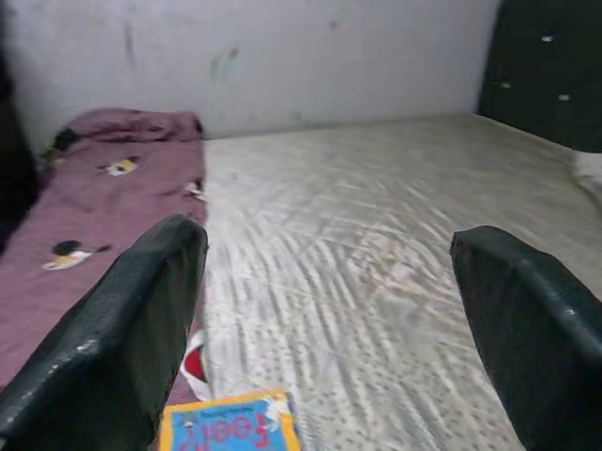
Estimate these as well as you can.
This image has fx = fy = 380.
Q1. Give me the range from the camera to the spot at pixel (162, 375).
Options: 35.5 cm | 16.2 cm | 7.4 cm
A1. 7.4 cm

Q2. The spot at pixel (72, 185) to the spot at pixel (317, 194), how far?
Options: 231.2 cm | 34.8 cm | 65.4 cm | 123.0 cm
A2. 65.4 cm

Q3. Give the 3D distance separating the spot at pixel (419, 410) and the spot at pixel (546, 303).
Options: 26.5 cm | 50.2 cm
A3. 50.2 cm

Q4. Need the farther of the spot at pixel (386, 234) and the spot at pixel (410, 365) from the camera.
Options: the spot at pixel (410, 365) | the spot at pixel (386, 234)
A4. the spot at pixel (386, 234)

